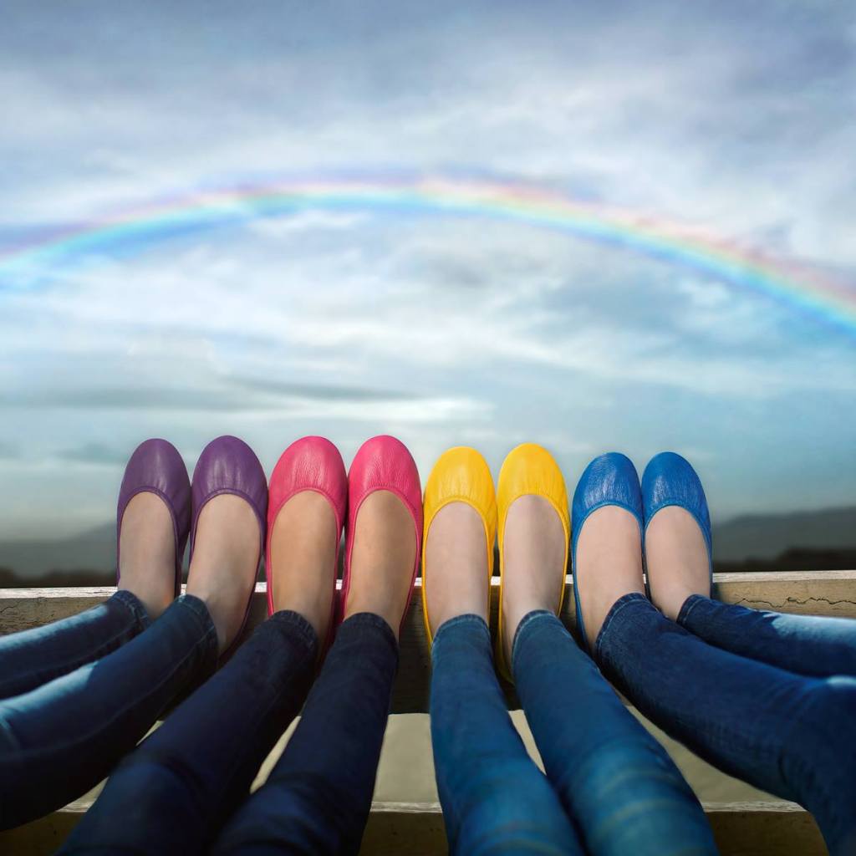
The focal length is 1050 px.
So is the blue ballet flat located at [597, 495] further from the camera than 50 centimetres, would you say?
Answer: yes
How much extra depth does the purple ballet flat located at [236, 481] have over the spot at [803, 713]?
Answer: about 42.6 centimetres
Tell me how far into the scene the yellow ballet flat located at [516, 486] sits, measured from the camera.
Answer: about 110.0 centimetres
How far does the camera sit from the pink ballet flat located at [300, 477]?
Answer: about 108.0 centimetres
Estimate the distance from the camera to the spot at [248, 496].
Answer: about 108.7 centimetres
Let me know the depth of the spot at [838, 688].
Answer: about 66.1 centimetres
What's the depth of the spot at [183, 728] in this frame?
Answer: about 69.0 centimetres
